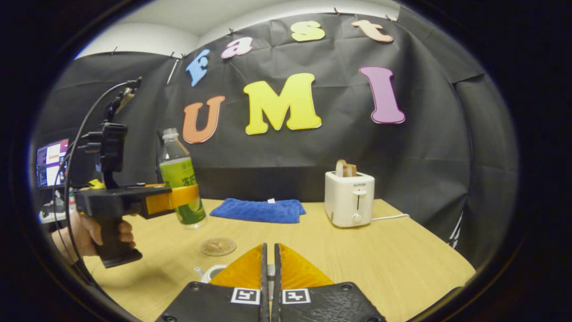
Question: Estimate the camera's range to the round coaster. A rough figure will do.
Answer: ~35 cm

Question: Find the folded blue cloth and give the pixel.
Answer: x=258, y=210

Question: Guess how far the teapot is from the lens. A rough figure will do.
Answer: not in frame

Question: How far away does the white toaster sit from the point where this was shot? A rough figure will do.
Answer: ~43 cm

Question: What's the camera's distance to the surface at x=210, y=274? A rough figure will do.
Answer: ~16 cm

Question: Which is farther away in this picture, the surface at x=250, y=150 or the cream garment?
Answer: not found

